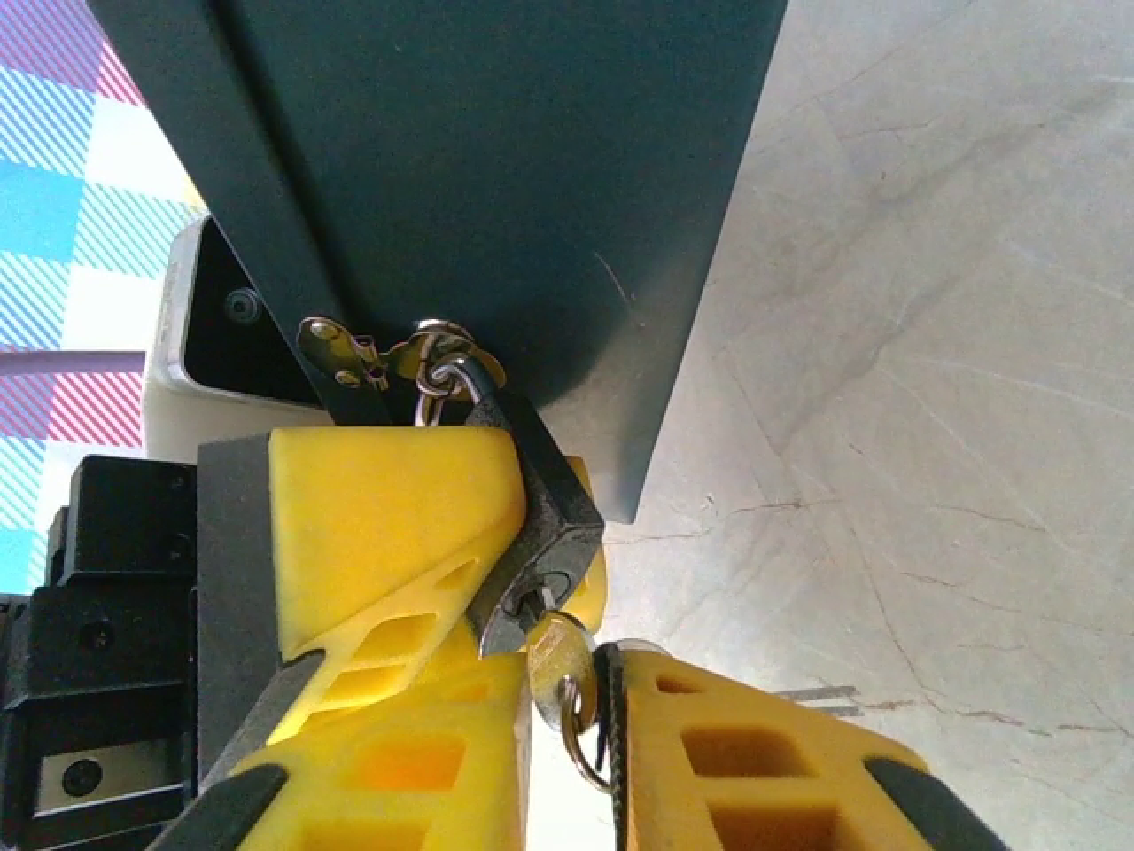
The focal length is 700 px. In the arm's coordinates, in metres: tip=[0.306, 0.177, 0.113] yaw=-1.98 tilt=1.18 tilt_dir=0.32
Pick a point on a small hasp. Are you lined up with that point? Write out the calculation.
Small hasp: at (339, 346)
Where the gripper would land if it went straight down: (986, 670)
Gap right in the image ≈ -0.035 m
Gap up in the image ≈ 0.058 m
Image right, in the arm's axes = (cos(yaw), sin(yaw)) = (cos(-1.98), sin(-1.98)) = (-0.398, -0.917)
Image up, in the arm's axes = (-sin(yaw), cos(yaw)) = (0.917, -0.398)
Move = gap right × image right + gap up × image up = -0.035 × (-0.398, -0.917) + 0.058 × (0.917, -0.398) = (0.067, 0.009) m
Target = tip + move = (0.306, 0.177) + (0.067, 0.009) = (0.373, 0.186) m
Length of the move = √(0.067² + 0.009²) = 0.068 m
Lined up (within 0.02 m)? 0.068 ≥ 0.02, so no
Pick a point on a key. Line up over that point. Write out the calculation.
Key: at (562, 662)
Where the gripper would land if it went straight down: (986, 670)
Gap right in the image ≈ -0.001 m
Gap up in the image ≈ 0.004 m
Image right, in the arm's axes = (cos(yaw), sin(yaw)) = (cos(-1.98), sin(-1.98)) = (-0.398, -0.917)
Image up, in the arm's axes = (-sin(yaw), cos(yaw)) = (0.917, -0.398)
Move = gap right × image right + gap up × image up = -0.001 × (-0.398, -0.917) + 0.004 × (0.917, -0.398) = (0.004, -0.001) m
Target = tip + move = (0.306, 0.177) + (0.004, -0.001) = (0.310, 0.176) m
Length of the move = √(0.004² + (-0.001)²) = 0.004 m
Lined up before moving (within 0.02 m)? 0.004 < 0.02, so yes
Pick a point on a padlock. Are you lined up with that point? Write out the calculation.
Padlock: at (535, 515)
Where the gripper would land if it went straight down: (986, 670)
Gap right in the image ≈ -0.002 m
Gap up in the image ≈ 0.024 m
Image right, in the arm's axes = (cos(yaw), sin(yaw)) = (cos(-1.98), sin(-1.98)) = (-0.398, -0.917)
Image up, in the arm's axes = (-sin(yaw), cos(yaw)) = (0.917, -0.398)
Move = gap right × image right + gap up × image up = -0.002 × (-0.398, -0.917) + 0.024 × (0.917, -0.398) = (0.023, -0.008) m
Target = tip + move = (0.306, 0.177) + (0.023, -0.008) = (0.329, 0.169) m
Length of the move = √(0.023² + (-0.008)²) = 0.024 m
Lined up (within 0.02 m)? 0.024 ≥ 0.02, so no
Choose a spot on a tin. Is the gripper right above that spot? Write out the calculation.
Tin: at (498, 160)
Where the gripper would land if it went straight down: (986, 670)
Gap right in the image ≈ 0.012 m, after correcting for the viewing angle (in raw pixels, the point is left of the landing spot)
Gap up in the image ≈ 0.070 m
Image right, in the arm's axes = (cos(yaw), sin(yaw)) = (cos(-1.98), sin(-1.98)) = (-0.398, -0.917)
Image up, in the arm's axes = (-sin(yaw), cos(yaw)) = (0.917, -0.398)
Move = gap right × image right + gap up × image up = 0.012 × (-0.398, -0.917) + 0.070 × (0.917, -0.398) = (0.059, -0.039) m
Target = tip + move = (0.306, 0.177) + (0.059, -0.039) = (0.365, 0.138) m
Length of the move = √(0.059² + (-0.039)²) = 0.071 m
Lined up (within 0.02 m)? 0.071 ≥ 0.02, so no
